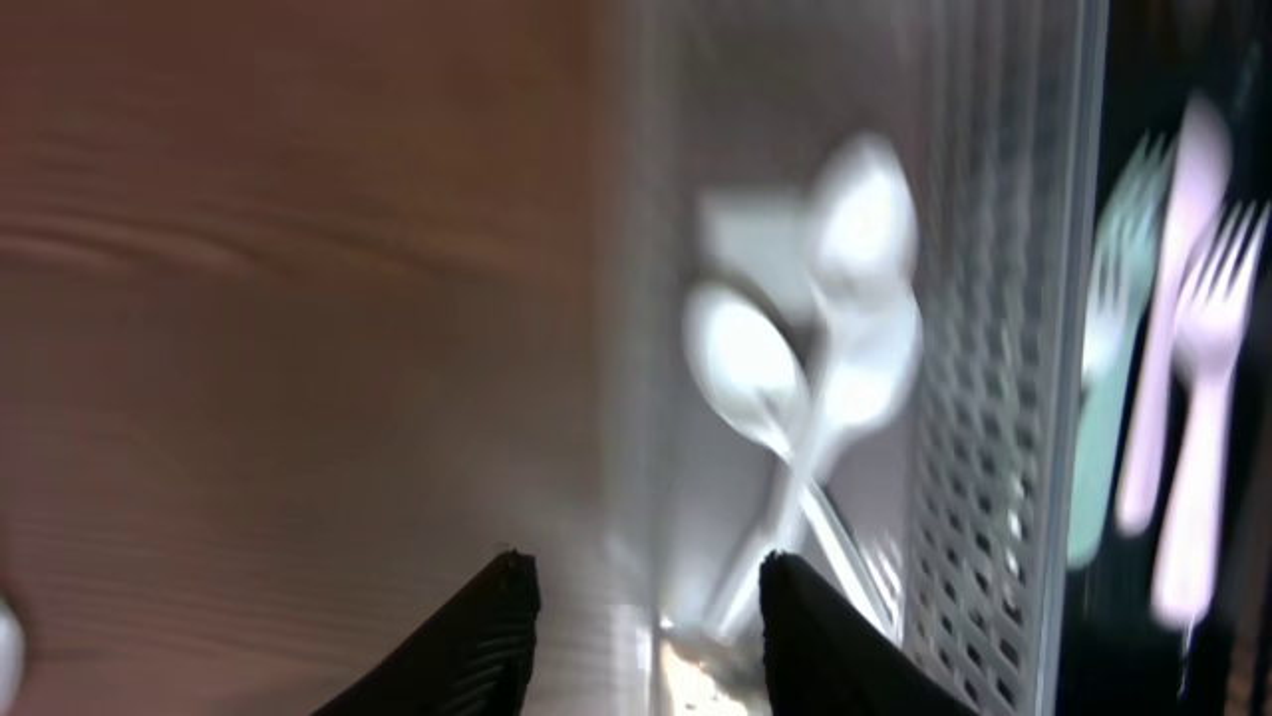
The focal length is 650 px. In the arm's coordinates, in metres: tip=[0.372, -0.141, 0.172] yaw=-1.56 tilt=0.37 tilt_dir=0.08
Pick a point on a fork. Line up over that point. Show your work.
Fork: pixel (1213, 315)
Where the gripper would land: (649, 399)
Gap right in the picture ~ 0.221 m
Gap up in the picture ~ 0.038 m
Picture right, in the arm's axes = (cos(yaw), sin(yaw)) = (cos(-1.56), sin(-1.56)) = (0.011, -1.000)
Picture up, in the arm's axes = (-sin(yaw), cos(yaw)) = (1.000, 0.011)
Move = gap right * picture right + gap up * picture up = 0.221 * (0.011, -1.000) + 0.038 * (1.000, 0.011) = (0.040, -0.221) m
Goal = tip + move = (0.372, -0.141) + (0.040, -0.221) = (0.412, -0.362) m
Distance to move = sqrt(0.040**2 + (-0.221)**2) = 0.225 m
Lined up before the move (within 0.02 m)? 0.225 >= 0.02, so no
